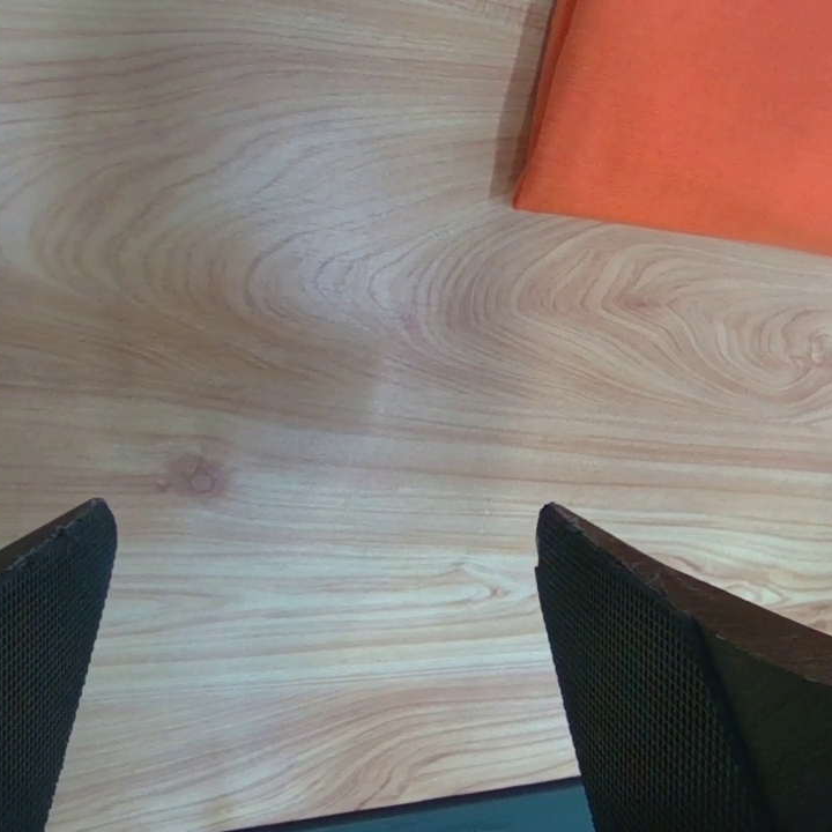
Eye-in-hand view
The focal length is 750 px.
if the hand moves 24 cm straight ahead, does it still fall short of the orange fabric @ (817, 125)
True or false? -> False
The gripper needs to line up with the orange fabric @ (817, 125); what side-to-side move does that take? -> 12.2 cm to the right
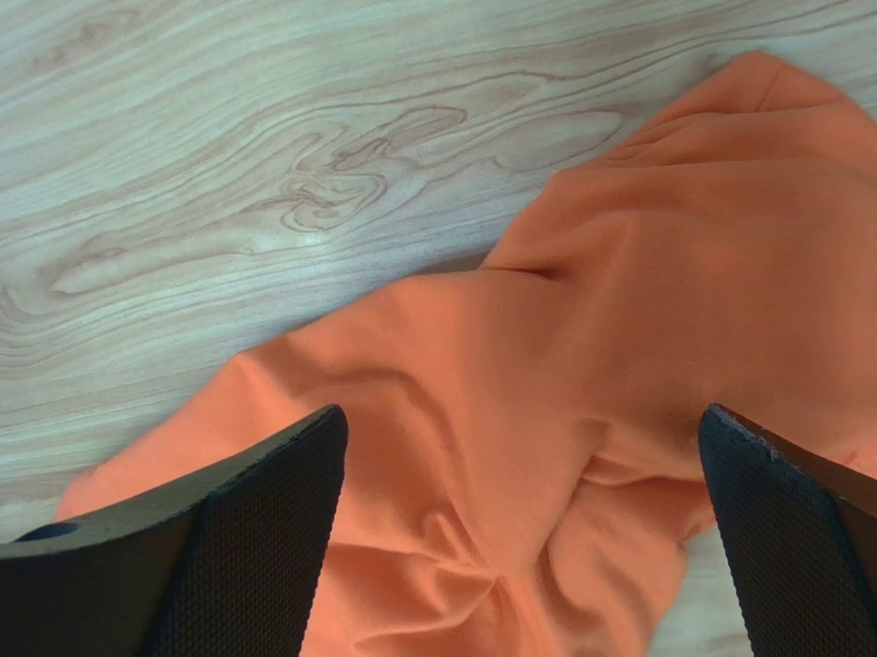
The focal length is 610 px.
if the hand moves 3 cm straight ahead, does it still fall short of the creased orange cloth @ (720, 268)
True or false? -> True
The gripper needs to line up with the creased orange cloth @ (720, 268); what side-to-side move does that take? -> 5.6 cm to the right
